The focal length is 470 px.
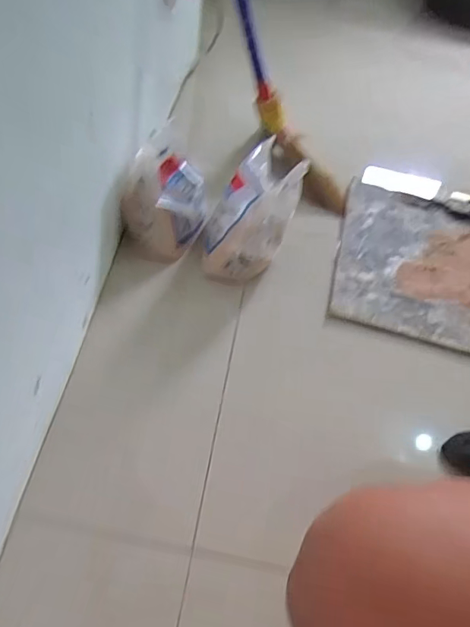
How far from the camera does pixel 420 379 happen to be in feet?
2.44

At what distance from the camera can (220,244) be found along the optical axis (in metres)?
0.78

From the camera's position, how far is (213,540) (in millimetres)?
548

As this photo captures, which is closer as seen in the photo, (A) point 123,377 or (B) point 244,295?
(A) point 123,377

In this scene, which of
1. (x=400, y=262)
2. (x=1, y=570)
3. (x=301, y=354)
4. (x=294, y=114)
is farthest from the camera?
(x=294, y=114)

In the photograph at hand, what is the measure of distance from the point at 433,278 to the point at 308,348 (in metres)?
0.31

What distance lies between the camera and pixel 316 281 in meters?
0.83

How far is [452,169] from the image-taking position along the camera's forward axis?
74.25 inches

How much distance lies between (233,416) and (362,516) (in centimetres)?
41.9

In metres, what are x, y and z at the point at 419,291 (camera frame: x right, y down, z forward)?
(0.331, -0.040, 0.851)

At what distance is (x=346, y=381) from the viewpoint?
0.73 meters

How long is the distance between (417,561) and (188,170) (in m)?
0.74

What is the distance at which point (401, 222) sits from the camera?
98.3 centimetres

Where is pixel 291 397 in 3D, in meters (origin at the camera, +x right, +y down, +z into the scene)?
(0.085, 0.125, 0.707)

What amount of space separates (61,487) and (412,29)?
71.61 inches

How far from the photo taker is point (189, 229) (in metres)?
0.82

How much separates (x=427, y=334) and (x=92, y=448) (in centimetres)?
55.1

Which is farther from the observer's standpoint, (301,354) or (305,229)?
(305,229)

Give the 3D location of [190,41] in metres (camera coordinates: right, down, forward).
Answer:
(-0.106, -0.656, 1.144)

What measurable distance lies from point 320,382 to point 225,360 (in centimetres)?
15.0

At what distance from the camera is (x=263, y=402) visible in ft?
2.28

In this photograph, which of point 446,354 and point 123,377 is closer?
point 123,377

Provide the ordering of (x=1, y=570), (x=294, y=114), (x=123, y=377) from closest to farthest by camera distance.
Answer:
1. (x=1, y=570)
2. (x=123, y=377)
3. (x=294, y=114)
